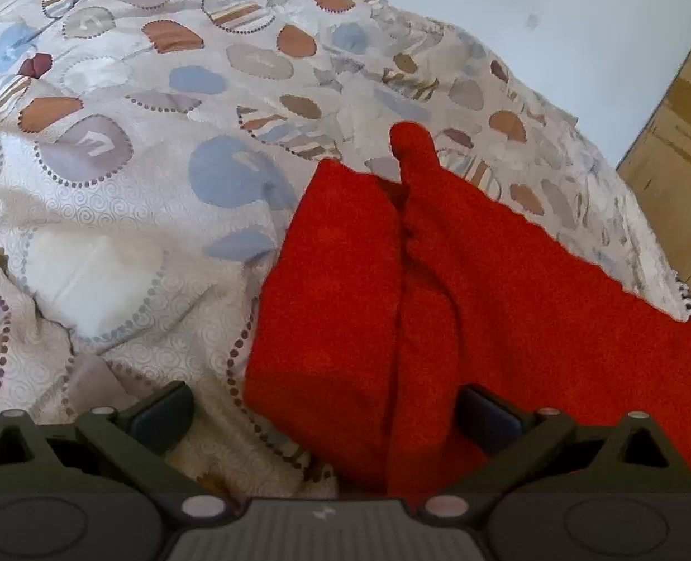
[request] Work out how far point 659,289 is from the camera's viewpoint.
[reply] 456 mm
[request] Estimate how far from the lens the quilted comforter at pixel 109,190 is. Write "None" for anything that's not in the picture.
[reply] 173 mm
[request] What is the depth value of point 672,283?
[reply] 525 mm
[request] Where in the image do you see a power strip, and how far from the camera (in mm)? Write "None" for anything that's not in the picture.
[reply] None
